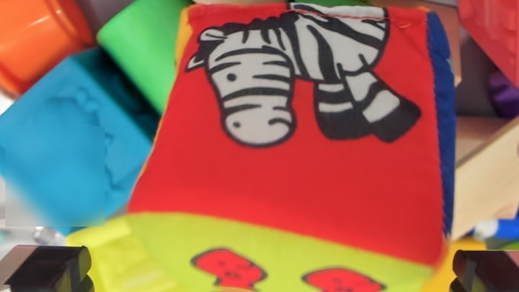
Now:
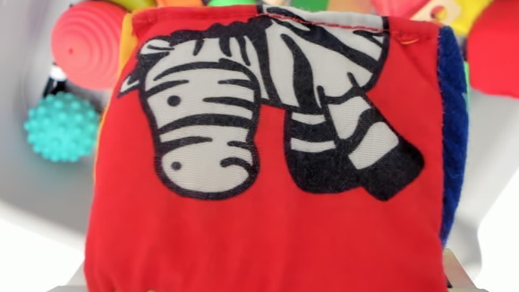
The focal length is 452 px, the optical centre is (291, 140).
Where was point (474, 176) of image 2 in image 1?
out of view
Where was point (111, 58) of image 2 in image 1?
out of view
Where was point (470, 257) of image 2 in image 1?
out of view
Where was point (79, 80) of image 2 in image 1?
out of view
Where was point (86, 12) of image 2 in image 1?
out of view
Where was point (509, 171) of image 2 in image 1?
out of view
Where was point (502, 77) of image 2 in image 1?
out of view
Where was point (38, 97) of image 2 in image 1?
out of view
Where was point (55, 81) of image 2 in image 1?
out of view
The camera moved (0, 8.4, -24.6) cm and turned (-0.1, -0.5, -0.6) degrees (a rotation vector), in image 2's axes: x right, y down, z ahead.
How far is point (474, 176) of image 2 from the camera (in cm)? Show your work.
Match in image 1: out of view, so can't triangulate
Depth ≈ 46.3 cm
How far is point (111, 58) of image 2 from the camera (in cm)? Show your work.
Match in image 1: out of view, so can't triangulate
Depth ≈ 40.4 cm
